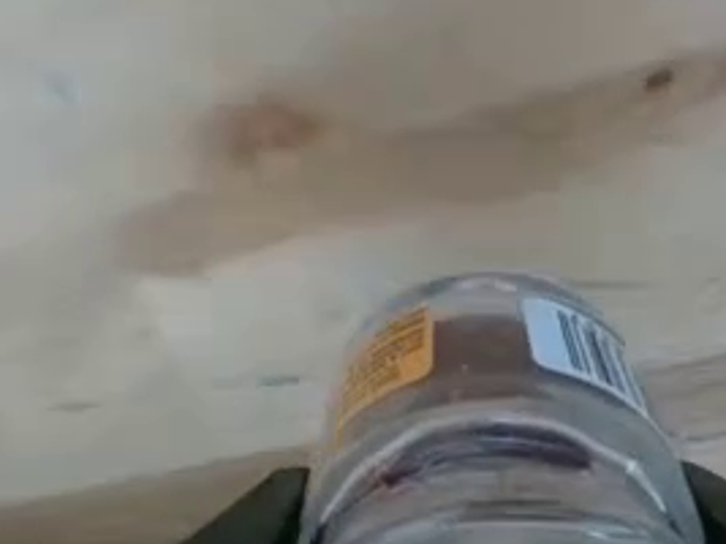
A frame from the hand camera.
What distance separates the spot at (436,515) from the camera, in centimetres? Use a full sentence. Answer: From the lens, the spot at (436,515) is about 7.4cm away.
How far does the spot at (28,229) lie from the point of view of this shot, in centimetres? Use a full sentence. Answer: The distance from the camera to the spot at (28,229) is 15.1cm.
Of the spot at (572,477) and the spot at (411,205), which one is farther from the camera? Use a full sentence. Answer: Of the spot at (411,205) and the spot at (572,477), the one farther from the camera is the spot at (411,205).
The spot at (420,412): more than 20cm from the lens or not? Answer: no
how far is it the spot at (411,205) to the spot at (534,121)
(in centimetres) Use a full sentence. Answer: The direct distance between the spot at (411,205) and the spot at (534,121) works out to 2.3cm.
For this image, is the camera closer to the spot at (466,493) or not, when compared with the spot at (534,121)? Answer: yes
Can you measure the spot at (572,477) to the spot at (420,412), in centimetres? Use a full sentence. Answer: Taking depth into account, the spot at (572,477) and the spot at (420,412) are 1.8cm apart.
